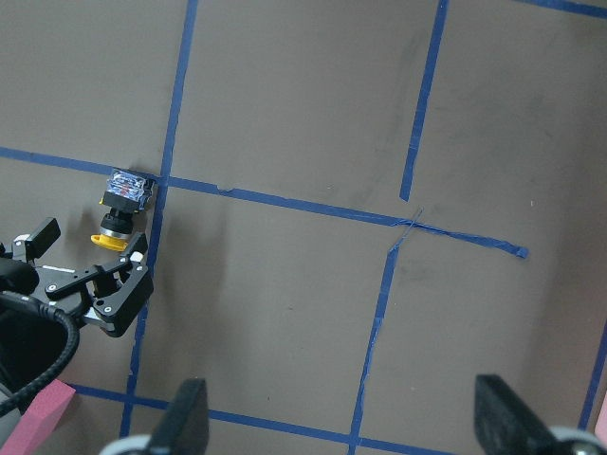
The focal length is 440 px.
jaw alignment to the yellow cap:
left by 0.197 m and up by 0.016 m
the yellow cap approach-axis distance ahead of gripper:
0.264 m
